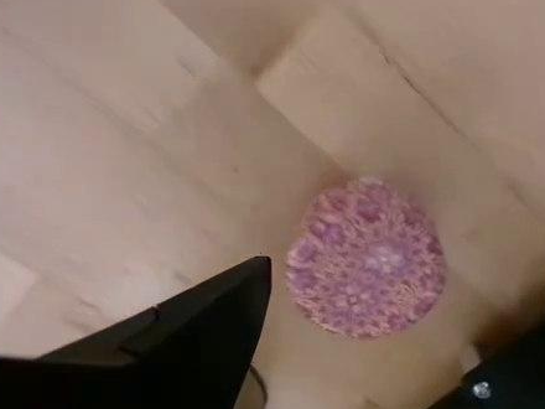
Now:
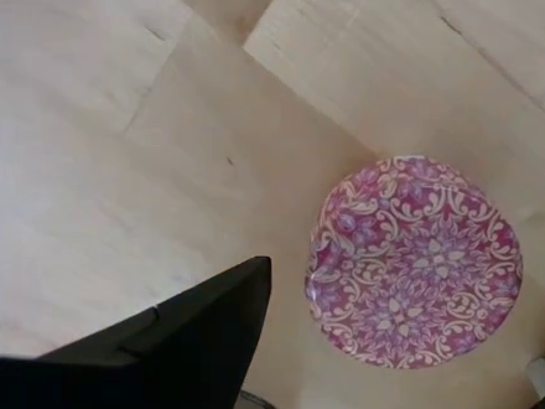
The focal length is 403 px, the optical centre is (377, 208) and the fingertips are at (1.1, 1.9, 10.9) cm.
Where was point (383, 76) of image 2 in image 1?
[359, 116]
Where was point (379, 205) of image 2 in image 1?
[344, 217]
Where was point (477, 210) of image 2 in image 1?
[413, 226]
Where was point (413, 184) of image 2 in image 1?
[369, 204]
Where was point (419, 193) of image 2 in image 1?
[372, 212]
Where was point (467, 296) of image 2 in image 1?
[404, 288]
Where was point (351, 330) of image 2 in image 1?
[317, 305]
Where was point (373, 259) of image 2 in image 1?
[337, 255]
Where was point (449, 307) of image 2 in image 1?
[390, 295]
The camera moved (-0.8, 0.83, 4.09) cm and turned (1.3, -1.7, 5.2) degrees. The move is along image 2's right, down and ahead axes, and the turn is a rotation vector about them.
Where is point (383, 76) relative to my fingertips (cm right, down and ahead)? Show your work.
Match in image 1: (359, 116)
Lens distortion: small
With the camera's turn undone = (359, 116) rotated by (-1.3, 1.7, -5.2) degrees = (363, 127)
Parallax in y = 127 - 76 = 51 px
Pixels from centre = 127 - 208 = -81 px
Depth = (focal length * move down - pixels from centre * move ahead) / parallax = (403 * 0.83 - (-81) * 4.09) / 51 = (334.49 - (-331.29)) / 51 = 665.78 / 51 = 13.1 cm
Right of the camera = (x - centre x) * depth / focal length = (383 - 377) * 13.1 / 403 = 0.2 cm
Down from the camera = (y - centre y) * depth / focal length = (76 - 208) * 13.1 / 403 = -4.3 cm
Offset = (right, down, depth) - fingertips = (0.2, -4.3, 13.1) - (1.1, 1.9, 10.9) = (-0.9, -6.2, 2.2) cm
Between the fingers? no
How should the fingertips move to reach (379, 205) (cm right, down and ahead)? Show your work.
Match in image 1: (344, 217)
Lens distortion: small
With the camera's turn undone = (344, 217) rotated by (-1.3, 1.7, -5.2) degrees = (357, 229)
Parallax in y = 229 - 205 = 24 px
Pixels from centre = 229 - 208 = 21 px
Depth = (focal length * move down - pixels from centre * move ahead) / parallax = (403 * 0.83 - 21 * 4.09) / 24 = (334.49 - 85.89) / 24 = 248.6 / 24 = 10.4 cm
Right of the camera = (x - centre x) * depth / focal length = (379 - 377) * 10.4 / 403 = 0.1 cm
Down from the camera = (y - centre y) * depth / focal length = (205 - 208) * 10.4 / 403 = -0.1 cm
Offset = (right, down, depth) - fingertips = (0.1, -0.1, 10.4) - (1.1, 1.9, 10.9) = (-1.0, -2.0, -0.5) cm
Between the fingers? no
